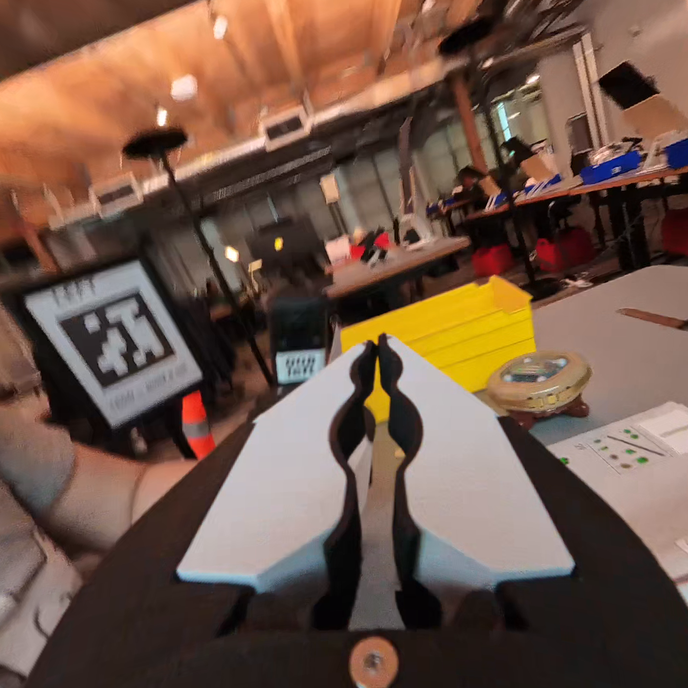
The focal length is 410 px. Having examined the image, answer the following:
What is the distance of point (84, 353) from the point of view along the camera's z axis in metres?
0.809

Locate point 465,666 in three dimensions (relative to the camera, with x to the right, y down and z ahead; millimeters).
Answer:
(15, 39, 46)

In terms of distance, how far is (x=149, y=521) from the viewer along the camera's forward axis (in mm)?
74

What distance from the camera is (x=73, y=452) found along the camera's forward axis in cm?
45.5

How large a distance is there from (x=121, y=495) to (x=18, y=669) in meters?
0.184

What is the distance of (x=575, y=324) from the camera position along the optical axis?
621mm

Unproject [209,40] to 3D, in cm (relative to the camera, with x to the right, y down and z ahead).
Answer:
(-138.1, -319.7, 488.0)

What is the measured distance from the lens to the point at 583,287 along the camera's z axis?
2.993 meters

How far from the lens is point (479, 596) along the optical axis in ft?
0.183

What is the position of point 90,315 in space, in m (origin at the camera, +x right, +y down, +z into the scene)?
(-0.459, -0.045, 0.819)

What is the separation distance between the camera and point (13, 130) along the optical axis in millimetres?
5166

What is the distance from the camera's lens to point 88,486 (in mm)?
449

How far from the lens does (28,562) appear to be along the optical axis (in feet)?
1.133
